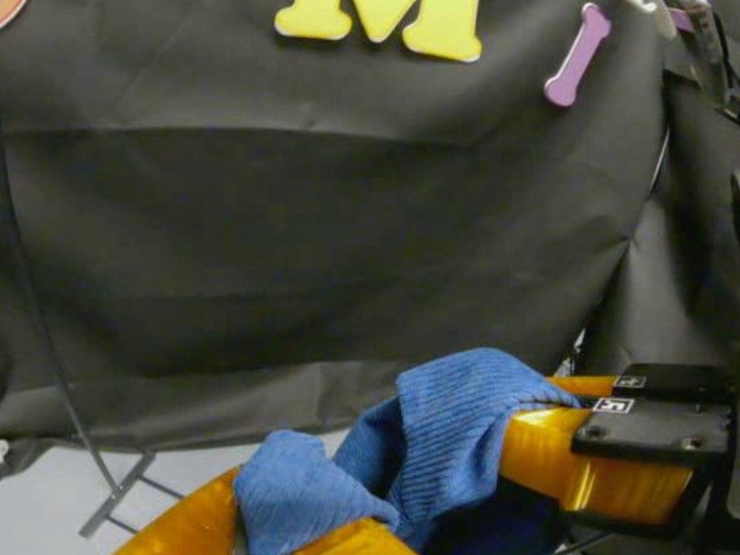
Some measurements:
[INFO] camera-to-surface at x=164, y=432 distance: 83.3 cm
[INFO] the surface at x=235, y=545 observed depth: 8.4 cm
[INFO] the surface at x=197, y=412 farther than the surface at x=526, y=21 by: 28.5 cm
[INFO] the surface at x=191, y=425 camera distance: 86.3 cm
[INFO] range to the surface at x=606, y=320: 96.2 cm
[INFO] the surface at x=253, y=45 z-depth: 46.1 cm
